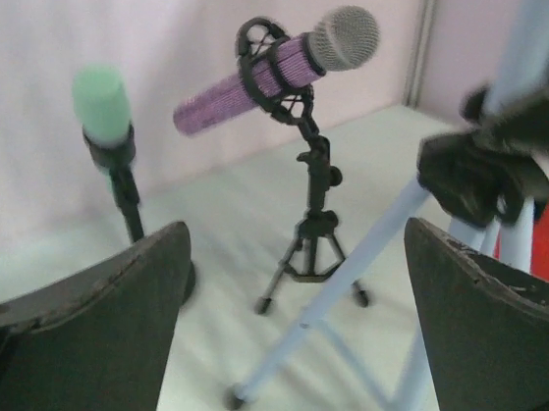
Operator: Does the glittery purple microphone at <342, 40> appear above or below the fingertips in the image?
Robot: Above.
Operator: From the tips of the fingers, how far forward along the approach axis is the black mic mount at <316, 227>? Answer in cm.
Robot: Roughly 16.4 centimetres.
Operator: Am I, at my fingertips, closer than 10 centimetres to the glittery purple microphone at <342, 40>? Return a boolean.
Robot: False
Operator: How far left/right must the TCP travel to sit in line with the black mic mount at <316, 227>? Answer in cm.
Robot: Right: 2.0 centimetres.
